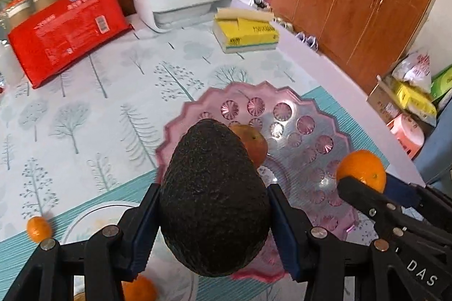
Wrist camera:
Planning a pinch grasp on the dark avocado: how wide is it? Tell me briefly. Around 5.2 cm across.
Which is farther away in this picture, the dark avocado or the red package? Tell me briefly. The red package, I'd say.
Could you estimate how far the reddish fruit is from the camera? Answer in a sentence. That's 29.0 cm.
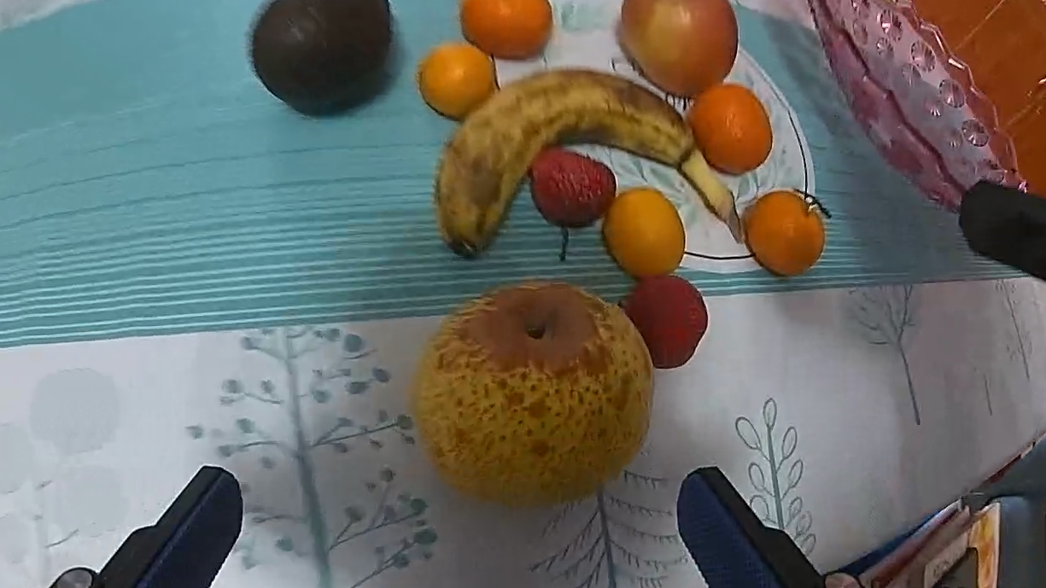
Planning a pinch grasp on the spotted yellow pear: how wide is it? Tell me briefly. Around 7.3 cm across.
Which is farther away in this picture, the spotted yellow pear or the red apple? Tell me briefly. The red apple, I'd say.
Could you estimate how far the dark avocado is from the camera? Answer in a sentence. That's 17.8 cm.
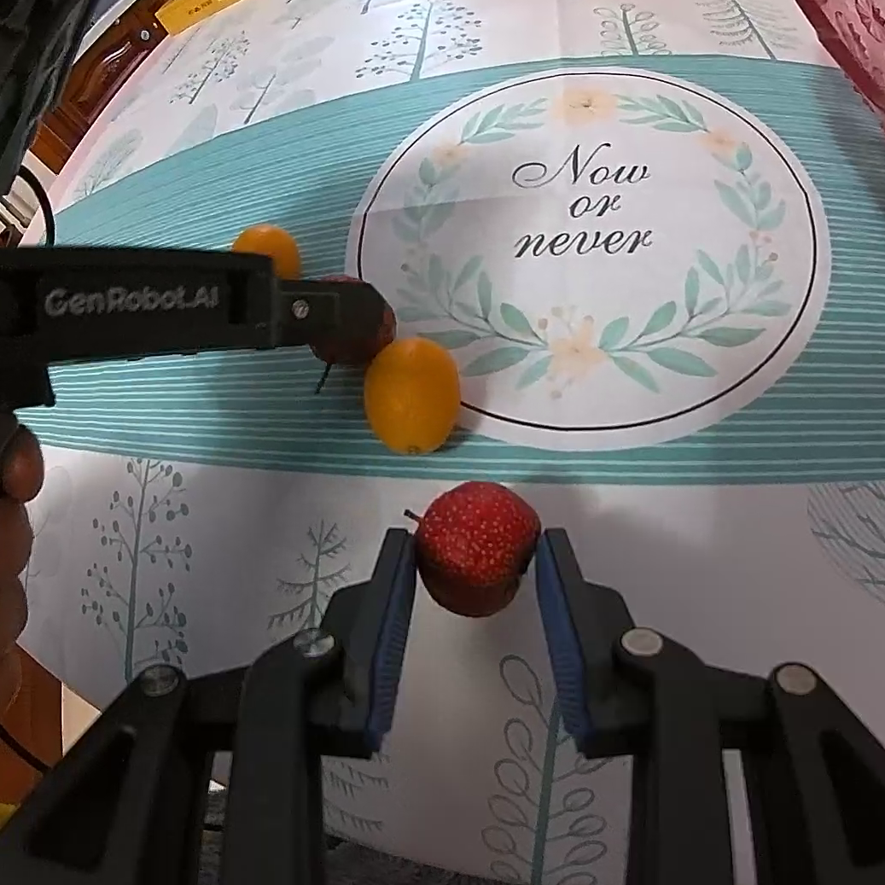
Planning a pinch grasp on the bright red strawberry: how wide is it? Tell me briefly. Around 2.8 cm across.
Which is farther away in this picture, the bright red strawberry or the tablecloth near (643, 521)? Tell me briefly. The tablecloth, I'd say.
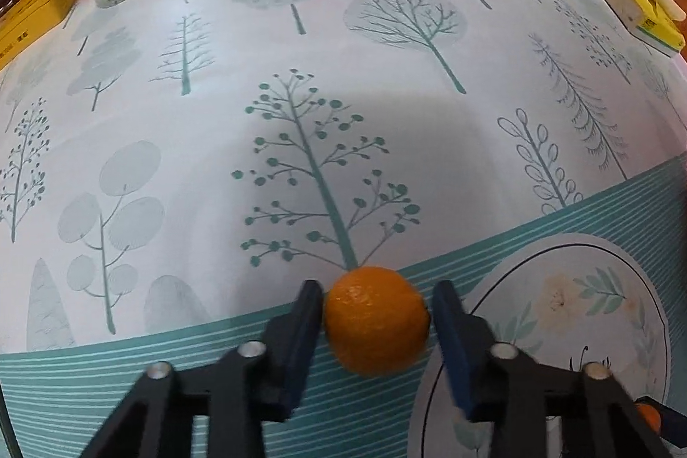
Planning a pinch grasp on the small orange: how wide is it? Tell me briefly. Around 3.7 cm across.
Which is farther away in this picture, the counter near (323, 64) or the small orange? Tell me briefly. The counter, I'd say.
